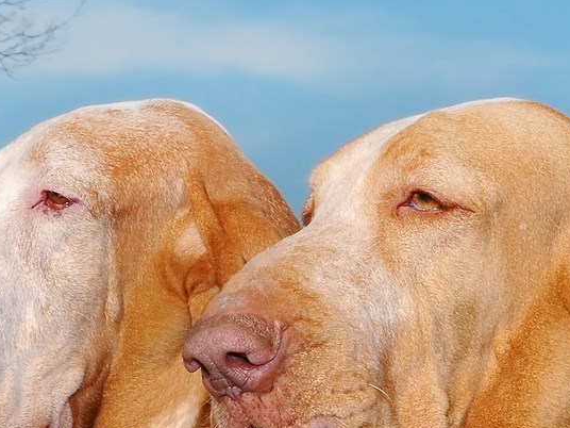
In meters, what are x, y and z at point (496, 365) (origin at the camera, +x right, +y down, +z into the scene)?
(0.39, 0.28, 2.73)

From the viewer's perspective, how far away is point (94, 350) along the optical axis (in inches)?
135

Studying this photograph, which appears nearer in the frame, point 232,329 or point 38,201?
point 232,329

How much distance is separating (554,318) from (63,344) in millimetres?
1212

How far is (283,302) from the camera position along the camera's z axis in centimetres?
250

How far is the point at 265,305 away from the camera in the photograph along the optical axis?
98.0 inches

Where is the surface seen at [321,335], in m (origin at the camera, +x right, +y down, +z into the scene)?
(0.06, 0.21, 2.51)

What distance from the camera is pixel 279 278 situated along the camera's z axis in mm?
2559

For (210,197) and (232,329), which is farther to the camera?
(210,197)

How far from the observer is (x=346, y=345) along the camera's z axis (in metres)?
2.53

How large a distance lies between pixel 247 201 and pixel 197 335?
3.55 feet

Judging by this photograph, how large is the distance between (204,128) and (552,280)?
122 cm

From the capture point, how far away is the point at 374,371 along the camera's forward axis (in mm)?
2568

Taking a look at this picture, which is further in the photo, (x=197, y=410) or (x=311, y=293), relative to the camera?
(x=197, y=410)

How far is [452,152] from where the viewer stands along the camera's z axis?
2789mm

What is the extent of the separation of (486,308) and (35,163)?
50.7 inches

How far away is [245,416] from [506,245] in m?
0.60

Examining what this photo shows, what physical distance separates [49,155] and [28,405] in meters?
0.61

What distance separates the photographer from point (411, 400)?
8.63 feet

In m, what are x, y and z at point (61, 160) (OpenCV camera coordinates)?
(-0.54, -0.13, 3.49)

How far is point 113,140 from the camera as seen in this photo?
3.55 metres
